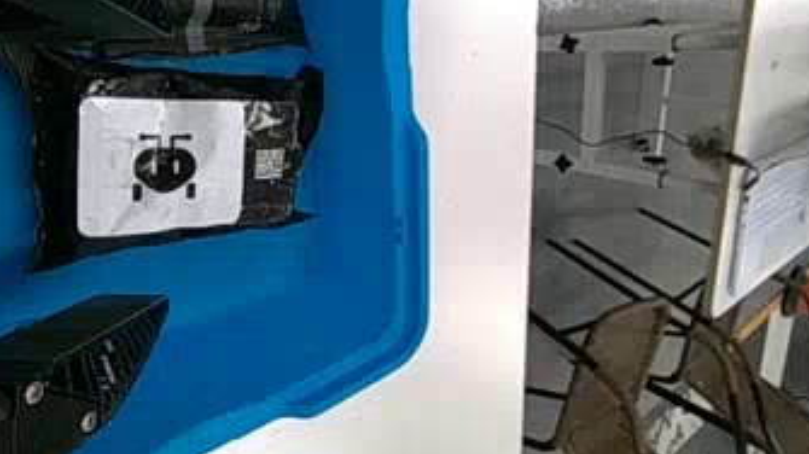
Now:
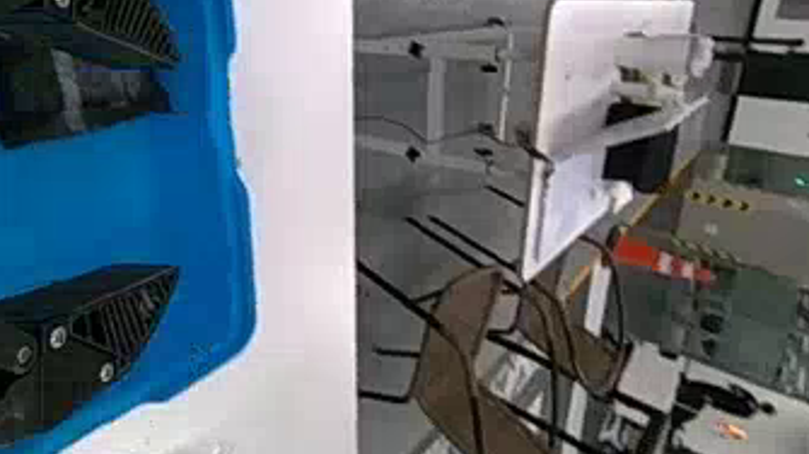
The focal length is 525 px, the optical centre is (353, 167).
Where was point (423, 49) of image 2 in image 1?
[577, 43]
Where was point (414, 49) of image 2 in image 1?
[565, 44]
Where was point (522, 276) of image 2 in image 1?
[707, 312]
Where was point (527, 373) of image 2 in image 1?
[686, 432]
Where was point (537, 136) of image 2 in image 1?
[735, 138]
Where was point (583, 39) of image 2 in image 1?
[795, 21]
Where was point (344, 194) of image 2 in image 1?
[520, 180]
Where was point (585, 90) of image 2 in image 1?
[797, 84]
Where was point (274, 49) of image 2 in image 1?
out of view
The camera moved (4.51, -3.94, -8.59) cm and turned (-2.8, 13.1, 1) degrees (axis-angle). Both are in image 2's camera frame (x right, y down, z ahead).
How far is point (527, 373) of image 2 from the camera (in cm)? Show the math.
In image 1: (686, 432)
Lens distortion: small
Corrected for the turn = (686, 432) rotated by (2.8, -13.1, -1) degrees = (535, 371)
Disparity in x = 535 - 527 = 8 px, too small to triangulate
Depth by eye ≈ 370.5 cm
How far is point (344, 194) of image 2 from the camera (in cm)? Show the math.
In image 1: (520, 180)
Lens distortion: small
Corrected for the turn = (520, 180) rotated by (2.8, -13.1, -1) degrees = (395, 152)
Disparity in x = 395 - 344 = 51 px
Pixels from centre = 395 - 353 = 42 px
Depth = (focal length · move right - pixels from centre · move ahead) / disparity = (525 · 4.51 - 42 · (-8.59)) / 51 = (2367.75 - (-360.78)) / 51 = 2728.53 / 51 = 53.5 cm
